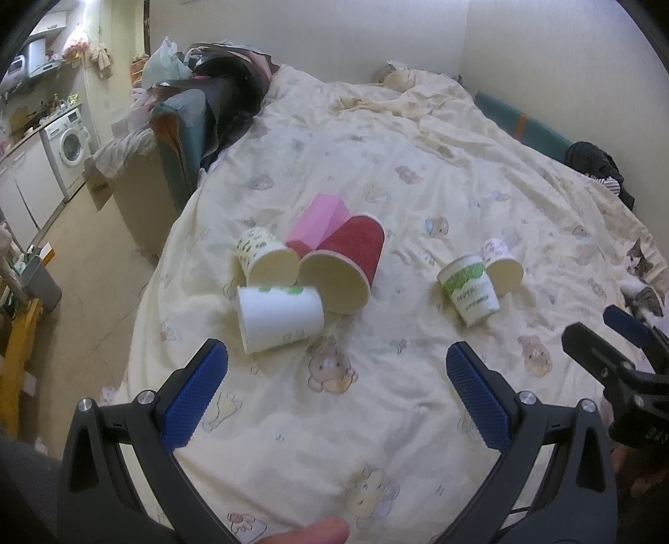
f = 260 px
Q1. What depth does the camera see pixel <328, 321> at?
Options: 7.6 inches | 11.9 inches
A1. 11.9 inches

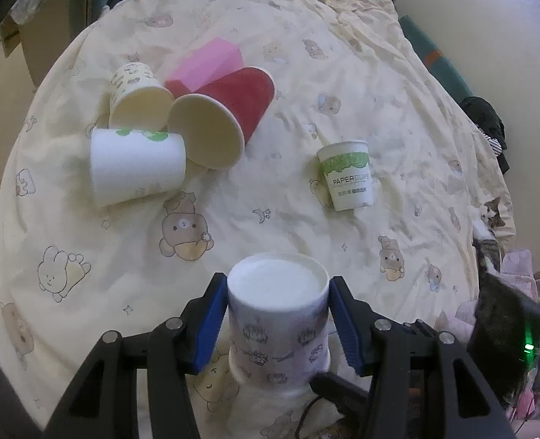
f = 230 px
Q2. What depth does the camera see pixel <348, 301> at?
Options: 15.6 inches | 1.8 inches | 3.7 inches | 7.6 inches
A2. 3.7 inches

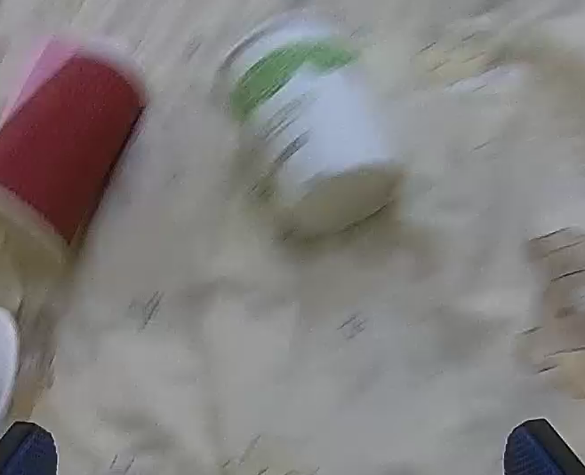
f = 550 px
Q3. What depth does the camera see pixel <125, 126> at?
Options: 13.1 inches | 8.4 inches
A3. 13.1 inches

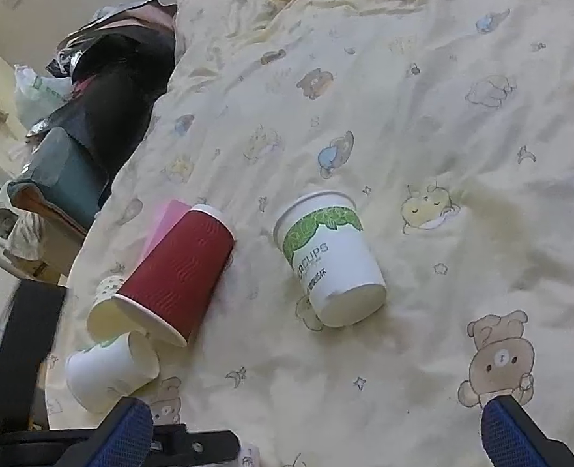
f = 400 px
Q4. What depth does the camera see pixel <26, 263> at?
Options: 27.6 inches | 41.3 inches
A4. 41.3 inches

